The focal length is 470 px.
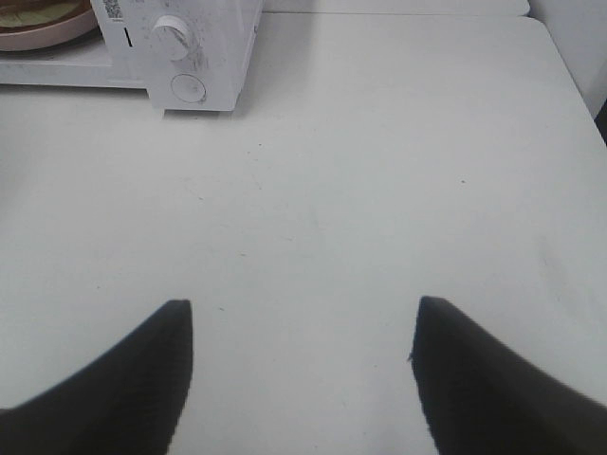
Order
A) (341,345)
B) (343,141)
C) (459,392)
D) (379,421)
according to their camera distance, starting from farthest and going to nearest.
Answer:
(343,141) → (341,345) → (379,421) → (459,392)

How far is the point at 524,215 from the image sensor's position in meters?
0.455

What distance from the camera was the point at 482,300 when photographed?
39.6 centimetres

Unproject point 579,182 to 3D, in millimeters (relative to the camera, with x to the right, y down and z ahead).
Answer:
(279, -27, 484)

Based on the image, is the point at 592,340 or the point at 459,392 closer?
the point at 459,392

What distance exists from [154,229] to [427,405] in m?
0.376

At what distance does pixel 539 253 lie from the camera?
0.427 meters

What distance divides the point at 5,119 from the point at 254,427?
1.487 ft

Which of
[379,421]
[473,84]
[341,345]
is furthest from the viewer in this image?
[473,84]

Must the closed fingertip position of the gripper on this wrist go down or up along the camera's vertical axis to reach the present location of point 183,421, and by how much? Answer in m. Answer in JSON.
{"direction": "down", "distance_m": 0.119}

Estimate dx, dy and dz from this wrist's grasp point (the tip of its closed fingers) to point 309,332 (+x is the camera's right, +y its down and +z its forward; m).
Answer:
(0.005, 0.067, 0.258)

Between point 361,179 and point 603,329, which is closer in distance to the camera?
point 603,329

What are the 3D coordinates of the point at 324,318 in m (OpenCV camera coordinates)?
(0.017, 0.090, 0.386)

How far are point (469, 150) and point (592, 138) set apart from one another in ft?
0.461

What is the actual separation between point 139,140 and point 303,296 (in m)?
0.266

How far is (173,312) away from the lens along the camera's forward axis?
0.344ft

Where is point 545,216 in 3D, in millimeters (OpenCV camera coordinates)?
(231, 7, 455)

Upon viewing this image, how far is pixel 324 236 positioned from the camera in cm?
44.0

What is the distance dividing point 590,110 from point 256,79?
0.410m

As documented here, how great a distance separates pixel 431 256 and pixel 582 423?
0.366 metres

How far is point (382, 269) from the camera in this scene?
1.367 ft

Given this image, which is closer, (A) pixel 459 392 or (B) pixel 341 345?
(A) pixel 459 392

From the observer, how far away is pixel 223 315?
389mm

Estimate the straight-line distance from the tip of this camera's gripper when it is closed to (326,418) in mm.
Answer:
247

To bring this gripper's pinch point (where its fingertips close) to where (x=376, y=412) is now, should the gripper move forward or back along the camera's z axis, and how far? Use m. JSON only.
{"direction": "forward", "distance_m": 0.219}

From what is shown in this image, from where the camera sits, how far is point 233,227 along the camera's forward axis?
44.8cm

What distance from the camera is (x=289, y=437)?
33.0 cm
